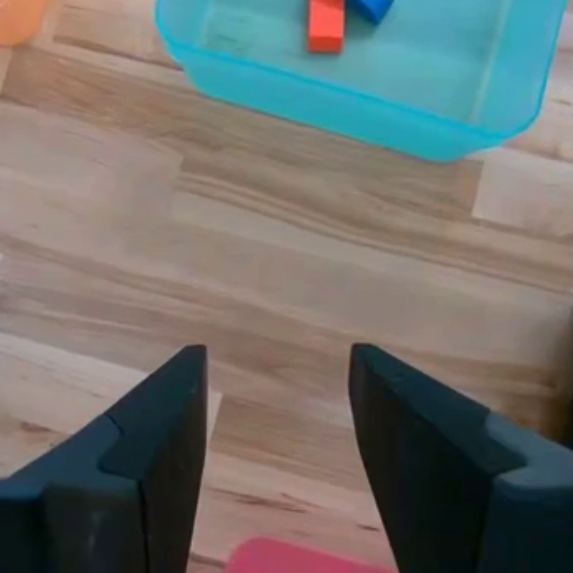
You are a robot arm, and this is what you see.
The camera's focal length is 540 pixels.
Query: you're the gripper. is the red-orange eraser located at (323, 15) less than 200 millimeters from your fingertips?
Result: no
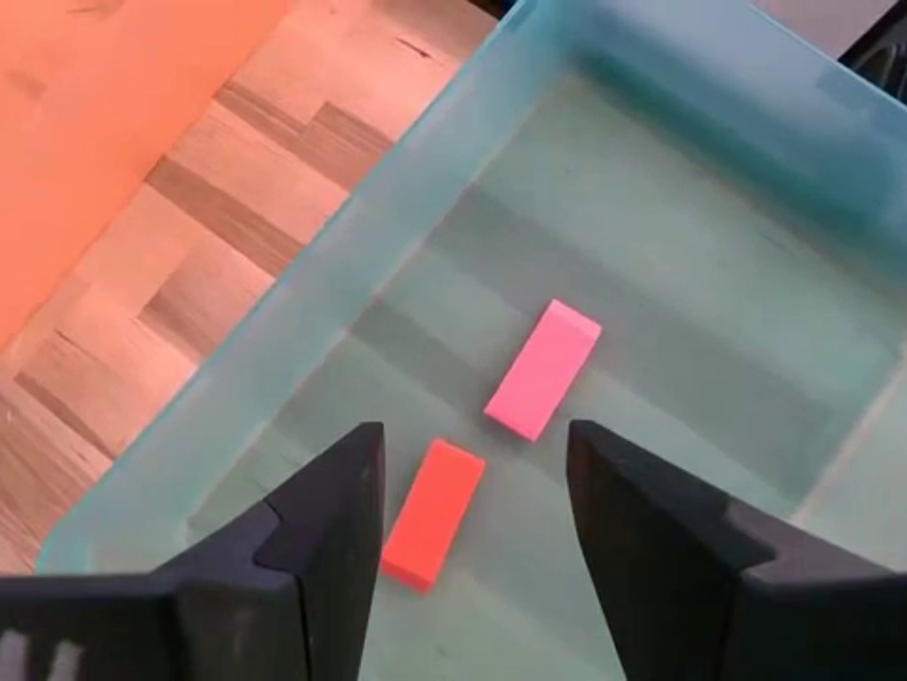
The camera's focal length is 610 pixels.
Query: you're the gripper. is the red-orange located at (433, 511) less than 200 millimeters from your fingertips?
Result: yes
